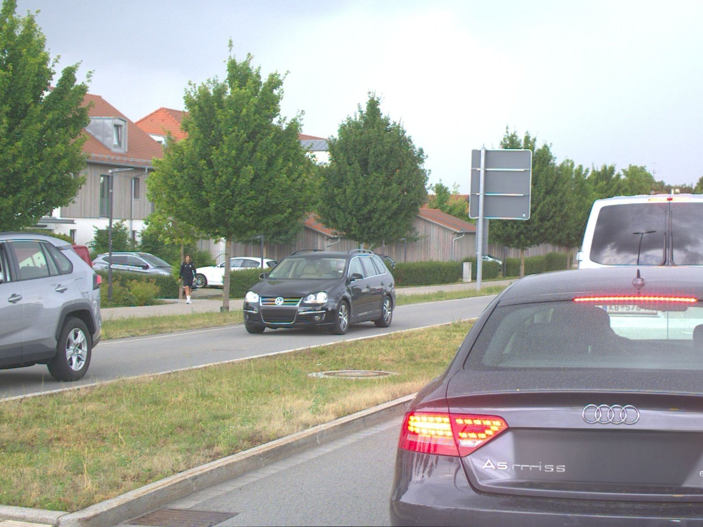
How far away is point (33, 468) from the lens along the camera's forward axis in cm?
978

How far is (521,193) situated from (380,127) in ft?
36.7

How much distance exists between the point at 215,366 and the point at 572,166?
5678cm

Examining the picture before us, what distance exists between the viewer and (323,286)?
25.6m

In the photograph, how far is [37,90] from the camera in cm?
2816

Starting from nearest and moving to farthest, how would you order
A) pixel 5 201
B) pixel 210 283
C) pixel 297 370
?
pixel 297 370
pixel 5 201
pixel 210 283

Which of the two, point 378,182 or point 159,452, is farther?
point 378,182

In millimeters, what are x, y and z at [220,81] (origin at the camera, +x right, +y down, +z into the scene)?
(-3501, -4809, 40094)

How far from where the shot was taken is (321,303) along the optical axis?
25.4 metres

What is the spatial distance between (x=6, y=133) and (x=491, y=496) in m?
23.9

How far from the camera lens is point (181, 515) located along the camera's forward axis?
868 centimetres

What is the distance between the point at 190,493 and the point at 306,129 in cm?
3113

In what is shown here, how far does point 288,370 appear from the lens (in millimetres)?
17473

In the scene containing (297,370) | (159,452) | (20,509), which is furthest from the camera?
(297,370)

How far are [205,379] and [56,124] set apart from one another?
13295mm

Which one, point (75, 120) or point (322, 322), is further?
point (75, 120)

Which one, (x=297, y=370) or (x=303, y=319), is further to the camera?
(x=303, y=319)

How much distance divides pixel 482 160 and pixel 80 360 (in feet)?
151

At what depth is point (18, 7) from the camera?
1140 inches

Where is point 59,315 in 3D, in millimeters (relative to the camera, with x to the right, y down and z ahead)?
(-3115, 550, 16046)

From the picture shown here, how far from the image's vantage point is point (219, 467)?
9805mm

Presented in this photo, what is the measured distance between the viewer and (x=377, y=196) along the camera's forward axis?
50.4m

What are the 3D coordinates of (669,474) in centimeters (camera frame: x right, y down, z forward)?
(105, 69, 498)
